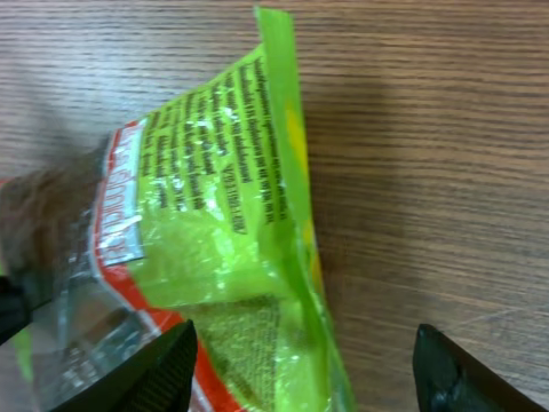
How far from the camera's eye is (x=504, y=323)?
12.3 centimetres

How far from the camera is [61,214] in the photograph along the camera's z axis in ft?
0.427

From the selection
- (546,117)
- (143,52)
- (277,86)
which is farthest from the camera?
(143,52)

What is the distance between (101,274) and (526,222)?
0.460 feet

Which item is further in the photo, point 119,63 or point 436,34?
point 119,63

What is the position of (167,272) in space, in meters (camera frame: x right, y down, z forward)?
(-0.031, 0.019, 0.111)

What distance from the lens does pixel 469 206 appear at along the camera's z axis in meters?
0.125

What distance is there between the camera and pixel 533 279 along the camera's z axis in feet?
0.393

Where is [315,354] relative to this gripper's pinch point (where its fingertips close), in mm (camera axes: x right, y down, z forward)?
(5, 11, 20)

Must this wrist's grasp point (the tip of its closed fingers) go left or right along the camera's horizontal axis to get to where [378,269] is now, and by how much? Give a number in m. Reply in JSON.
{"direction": "right", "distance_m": 0.031}

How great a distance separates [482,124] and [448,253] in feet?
0.153

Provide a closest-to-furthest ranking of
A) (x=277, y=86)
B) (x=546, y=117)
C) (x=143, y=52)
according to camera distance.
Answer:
(x=277, y=86), (x=546, y=117), (x=143, y=52)

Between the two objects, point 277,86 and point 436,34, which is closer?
point 277,86

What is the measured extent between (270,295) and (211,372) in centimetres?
4.3

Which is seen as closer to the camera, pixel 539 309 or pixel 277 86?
pixel 277 86

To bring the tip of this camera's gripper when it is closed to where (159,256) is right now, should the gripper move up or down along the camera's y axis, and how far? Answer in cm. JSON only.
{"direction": "up", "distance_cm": 2.0}

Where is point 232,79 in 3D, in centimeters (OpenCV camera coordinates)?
(-1.2, -3.8, 11.2)

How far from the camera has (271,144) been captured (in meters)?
0.104

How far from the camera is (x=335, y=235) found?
138mm

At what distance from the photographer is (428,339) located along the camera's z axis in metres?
0.081

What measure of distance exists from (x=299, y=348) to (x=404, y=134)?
0.268 feet

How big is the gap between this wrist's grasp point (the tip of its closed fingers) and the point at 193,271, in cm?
3.7

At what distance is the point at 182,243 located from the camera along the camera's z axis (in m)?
0.108

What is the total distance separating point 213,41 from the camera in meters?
0.149

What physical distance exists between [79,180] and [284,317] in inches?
3.26

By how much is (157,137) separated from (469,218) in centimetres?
10.8

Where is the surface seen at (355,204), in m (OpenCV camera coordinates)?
(0.030, -0.001, 0.136)
